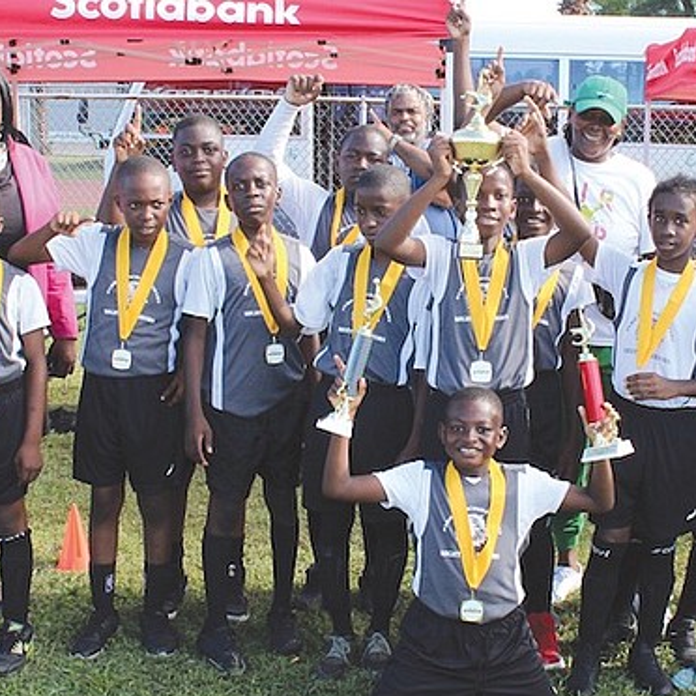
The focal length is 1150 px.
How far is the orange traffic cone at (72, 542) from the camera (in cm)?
516.4
